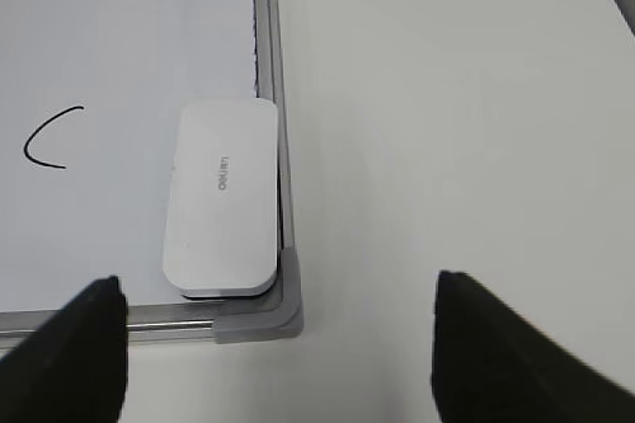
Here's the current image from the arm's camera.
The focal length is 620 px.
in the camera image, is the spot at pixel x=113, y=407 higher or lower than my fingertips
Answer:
Lower
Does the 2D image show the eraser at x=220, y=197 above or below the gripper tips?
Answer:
Above
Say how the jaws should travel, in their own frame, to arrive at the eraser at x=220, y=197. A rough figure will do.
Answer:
3 centimetres to the left, 8 centimetres down, 22 centimetres forward
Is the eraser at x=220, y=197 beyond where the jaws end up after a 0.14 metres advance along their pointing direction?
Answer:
Yep
